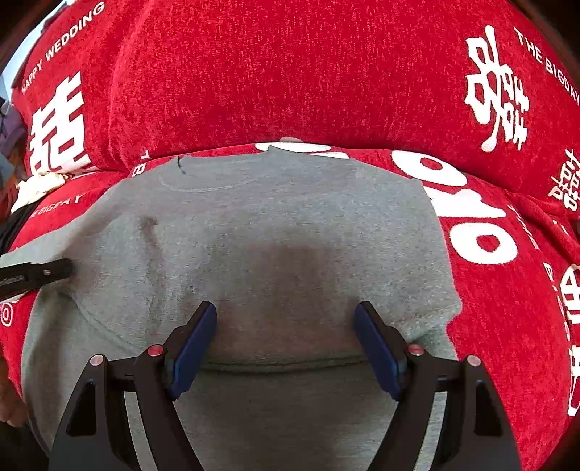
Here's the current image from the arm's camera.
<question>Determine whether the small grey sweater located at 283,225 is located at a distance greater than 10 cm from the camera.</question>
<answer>yes</answer>
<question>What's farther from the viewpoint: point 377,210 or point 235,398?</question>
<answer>point 377,210</answer>
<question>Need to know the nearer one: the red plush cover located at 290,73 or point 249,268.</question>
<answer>point 249,268</answer>
